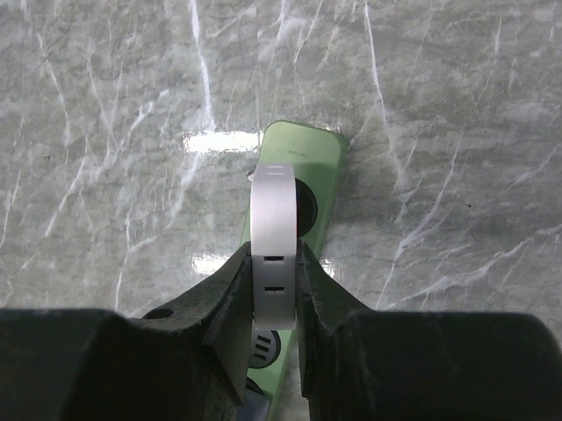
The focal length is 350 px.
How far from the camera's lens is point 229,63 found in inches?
8.80

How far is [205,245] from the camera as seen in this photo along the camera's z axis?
9.86 inches

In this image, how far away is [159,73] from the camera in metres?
0.238

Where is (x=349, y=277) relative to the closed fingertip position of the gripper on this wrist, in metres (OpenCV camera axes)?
(0.046, 0.027, 0.077)

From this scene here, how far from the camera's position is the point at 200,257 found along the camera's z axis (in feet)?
0.830

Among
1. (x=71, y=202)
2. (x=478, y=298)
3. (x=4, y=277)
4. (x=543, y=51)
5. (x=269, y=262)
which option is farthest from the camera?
(x=4, y=277)

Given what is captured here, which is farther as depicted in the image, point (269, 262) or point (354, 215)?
point (354, 215)

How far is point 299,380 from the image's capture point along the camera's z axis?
0.248m

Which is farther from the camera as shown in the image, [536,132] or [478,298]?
[478,298]

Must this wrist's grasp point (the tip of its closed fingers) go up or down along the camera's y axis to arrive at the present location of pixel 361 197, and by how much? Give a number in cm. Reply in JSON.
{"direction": "up", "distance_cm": 2.5}

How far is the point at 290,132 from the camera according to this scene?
195 millimetres

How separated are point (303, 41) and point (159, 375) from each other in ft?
0.668

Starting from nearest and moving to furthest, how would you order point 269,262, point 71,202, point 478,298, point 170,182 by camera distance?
1. point 269,262
2. point 478,298
3. point 170,182
4. point 71,202

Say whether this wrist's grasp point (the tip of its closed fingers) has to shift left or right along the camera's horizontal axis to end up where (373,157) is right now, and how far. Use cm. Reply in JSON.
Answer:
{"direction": "right", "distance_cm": 5.8}

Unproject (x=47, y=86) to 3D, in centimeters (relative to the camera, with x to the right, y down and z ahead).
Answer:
(-18.6, -9.5, 26.4)

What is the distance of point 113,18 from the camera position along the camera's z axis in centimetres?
24.0

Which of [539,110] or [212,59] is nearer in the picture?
[539,110]

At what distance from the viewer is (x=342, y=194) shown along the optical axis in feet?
0.716

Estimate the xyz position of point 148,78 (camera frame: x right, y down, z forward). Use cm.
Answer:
(-9.7, -9.1, 24.0)

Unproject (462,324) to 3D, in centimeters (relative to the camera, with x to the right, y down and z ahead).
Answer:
(1.7, 1.1, 3.3)

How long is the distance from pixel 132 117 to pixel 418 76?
19.5 cm

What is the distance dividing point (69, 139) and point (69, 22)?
0.085 m

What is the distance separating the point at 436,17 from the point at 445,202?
0.338ft

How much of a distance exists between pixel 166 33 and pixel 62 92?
3.92 inches

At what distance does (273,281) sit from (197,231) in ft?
0.440

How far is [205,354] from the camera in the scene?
70mm

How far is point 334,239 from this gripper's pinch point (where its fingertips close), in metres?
0.083
